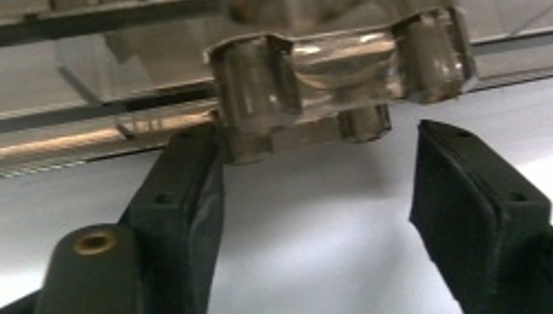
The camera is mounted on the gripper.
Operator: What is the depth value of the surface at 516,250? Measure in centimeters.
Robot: 7.0 cm
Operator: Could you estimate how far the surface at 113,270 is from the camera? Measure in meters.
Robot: 0.058 m
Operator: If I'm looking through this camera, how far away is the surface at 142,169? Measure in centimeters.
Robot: 10.9 cm
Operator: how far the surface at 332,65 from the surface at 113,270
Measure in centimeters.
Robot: 3.8 cm
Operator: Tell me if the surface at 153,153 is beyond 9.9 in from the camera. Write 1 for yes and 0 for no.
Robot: 0
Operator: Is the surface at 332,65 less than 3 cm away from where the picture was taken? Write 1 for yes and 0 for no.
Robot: 0
